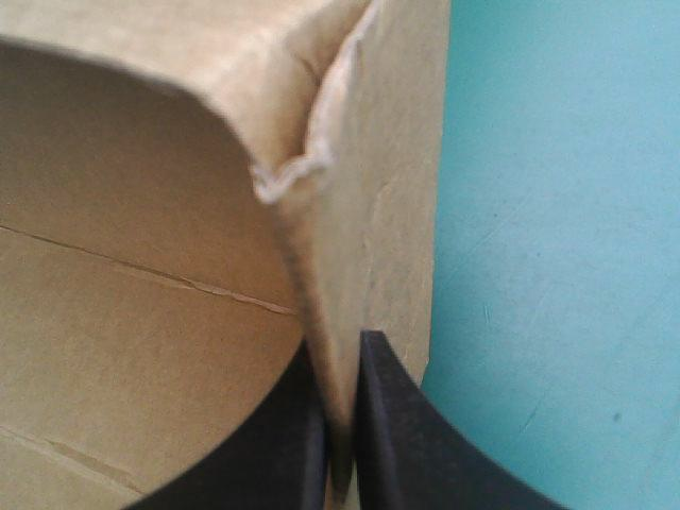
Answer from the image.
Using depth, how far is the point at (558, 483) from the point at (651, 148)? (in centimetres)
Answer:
17.9 cm
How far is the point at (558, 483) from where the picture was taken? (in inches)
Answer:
9.8 in
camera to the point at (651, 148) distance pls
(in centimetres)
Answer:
28.5 cm
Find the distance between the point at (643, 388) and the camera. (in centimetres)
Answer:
25.0 cm
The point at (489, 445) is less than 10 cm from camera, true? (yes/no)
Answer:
No
